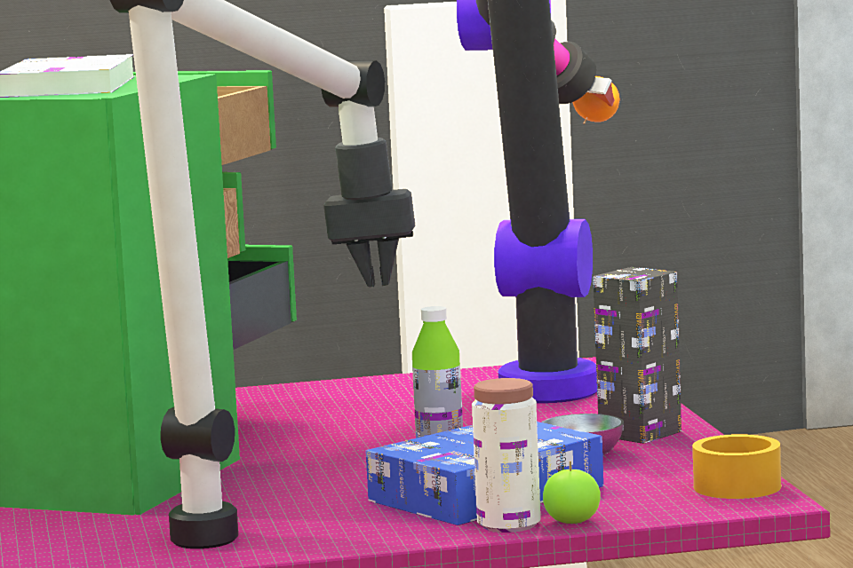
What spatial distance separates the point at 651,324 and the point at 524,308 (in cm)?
29.7

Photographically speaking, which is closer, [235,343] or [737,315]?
[235,343]

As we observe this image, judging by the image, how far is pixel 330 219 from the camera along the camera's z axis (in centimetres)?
302.2

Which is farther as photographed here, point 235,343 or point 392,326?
point 392,326

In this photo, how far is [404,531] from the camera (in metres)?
2.66

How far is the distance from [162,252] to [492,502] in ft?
1.40

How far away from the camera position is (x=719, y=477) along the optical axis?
272.6cm

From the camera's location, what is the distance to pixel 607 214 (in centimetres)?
548.3

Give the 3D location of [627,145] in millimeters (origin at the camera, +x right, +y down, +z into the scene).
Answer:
(433, -299, 5472)

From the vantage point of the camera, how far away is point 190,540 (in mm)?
2625

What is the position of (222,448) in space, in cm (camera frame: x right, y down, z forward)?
(-21.1, 17.0, 262.8)

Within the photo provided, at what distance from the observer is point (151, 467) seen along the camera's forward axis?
9.178ft

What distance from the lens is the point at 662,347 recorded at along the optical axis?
117.92 inches

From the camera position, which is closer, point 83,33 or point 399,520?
point 399,520

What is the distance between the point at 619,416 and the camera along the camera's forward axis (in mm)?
3005

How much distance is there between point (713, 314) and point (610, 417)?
266.1 centimetres

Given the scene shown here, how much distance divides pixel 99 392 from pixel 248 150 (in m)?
0.43

